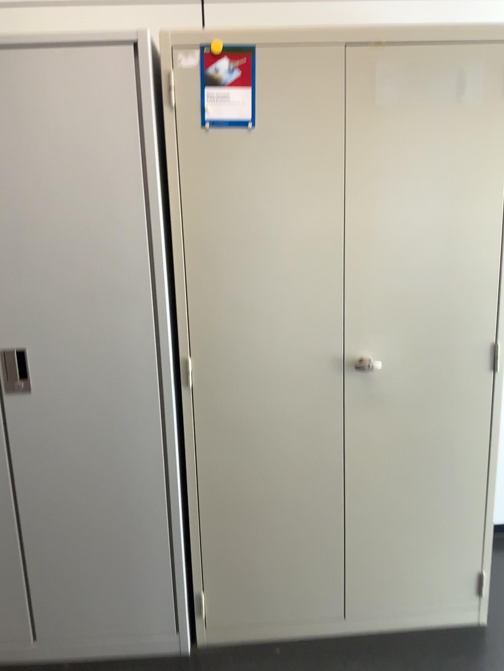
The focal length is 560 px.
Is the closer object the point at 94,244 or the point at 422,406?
the point at 94,244

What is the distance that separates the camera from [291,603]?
1.88m

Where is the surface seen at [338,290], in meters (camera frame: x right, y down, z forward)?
(0.25, -0.13, 1.67)

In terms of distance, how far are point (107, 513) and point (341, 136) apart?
133 centimetres

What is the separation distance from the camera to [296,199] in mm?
1602

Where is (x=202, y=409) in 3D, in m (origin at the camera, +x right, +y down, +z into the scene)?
(-0.16, 0.23, 1.71)

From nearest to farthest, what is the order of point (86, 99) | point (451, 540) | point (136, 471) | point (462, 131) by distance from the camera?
point (86, 99)
point (462, 131)
point (136, 471)
point (451, 540)

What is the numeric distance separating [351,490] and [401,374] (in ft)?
1.34

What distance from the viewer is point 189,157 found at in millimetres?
1555

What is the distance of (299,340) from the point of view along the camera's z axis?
5.54 ft

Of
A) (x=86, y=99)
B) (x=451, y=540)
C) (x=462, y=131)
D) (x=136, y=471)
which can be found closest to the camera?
(x=86, y=99)

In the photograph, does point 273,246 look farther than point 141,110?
Yes

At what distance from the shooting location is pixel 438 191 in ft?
5.32

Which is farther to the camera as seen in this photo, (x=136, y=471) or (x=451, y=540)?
(x=451, y=540)

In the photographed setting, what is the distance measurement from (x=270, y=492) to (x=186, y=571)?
0.38 metres

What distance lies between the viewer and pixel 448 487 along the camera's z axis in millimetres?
1823

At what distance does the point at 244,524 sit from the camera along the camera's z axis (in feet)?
5.91

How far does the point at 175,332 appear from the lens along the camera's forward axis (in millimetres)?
1656

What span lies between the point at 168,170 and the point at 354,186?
53cm

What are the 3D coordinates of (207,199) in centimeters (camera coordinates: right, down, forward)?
(-13, -38, 158)

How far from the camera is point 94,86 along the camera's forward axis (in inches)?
58.3

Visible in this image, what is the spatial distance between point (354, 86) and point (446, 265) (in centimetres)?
58

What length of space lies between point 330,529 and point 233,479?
14.4 inches
